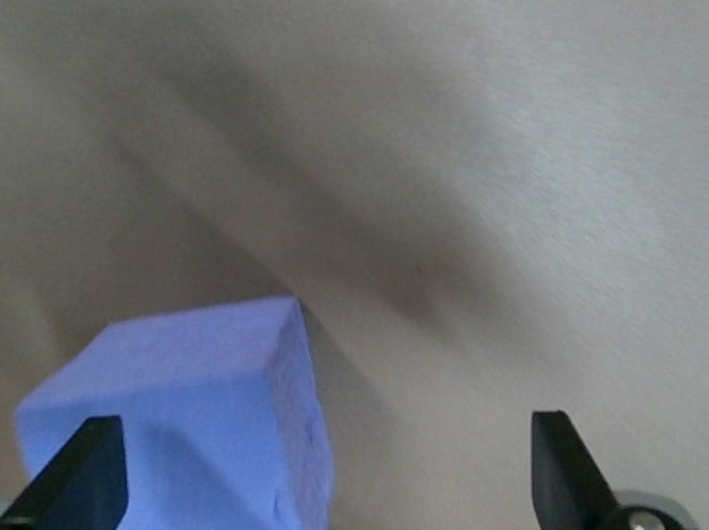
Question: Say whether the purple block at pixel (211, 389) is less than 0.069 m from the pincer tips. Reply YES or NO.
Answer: YES

